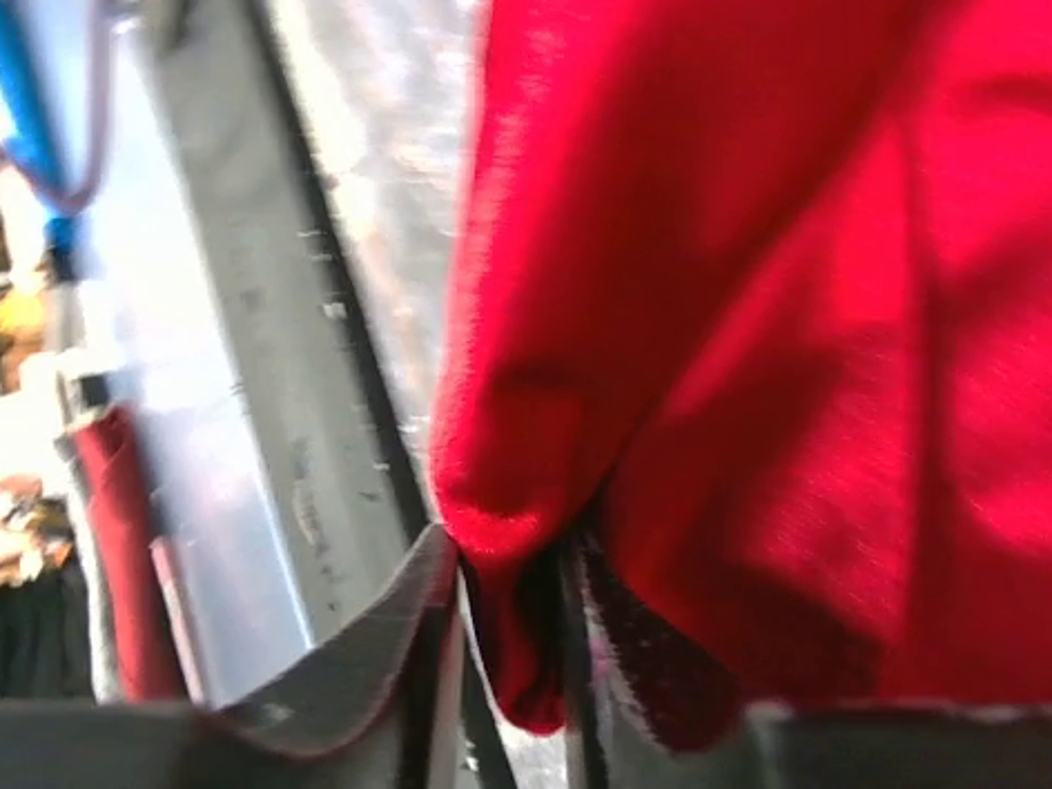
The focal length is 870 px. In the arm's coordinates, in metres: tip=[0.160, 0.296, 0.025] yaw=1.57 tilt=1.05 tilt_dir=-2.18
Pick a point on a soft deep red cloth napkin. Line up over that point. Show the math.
Soft deep red cloth napkin: pixel (885, 223)
Where the gripper would land: (621, 511)
Error right in the image ≈ 0.046 m
Error up in the image ≈ 0.056 m
Image right, in the arm's axes = (cos(yaw), sin(yaw)) = (cos(1.57), sin(1.57)) = (0.001, 1.000)
Image up, in the arm's axes = (-sin(yaw), cos(yaw)) = (-1.000, 0.001)
Move = error right × image right + error up × image up = 0.046 × (0.001, 1.000) + 0.056 × (-1.000, 0.001) = (-0.056, 0.046) m
Target = tip + move = (0.160, 0.296) + (-0.056, 0.046) = (0.104, 0.342) m
Distance to move = √((-0.056)² + 0.046²) = 0.072 m
Lined up to begin with (within 0.02 m)? 0.072 ≥ 0.02, so no
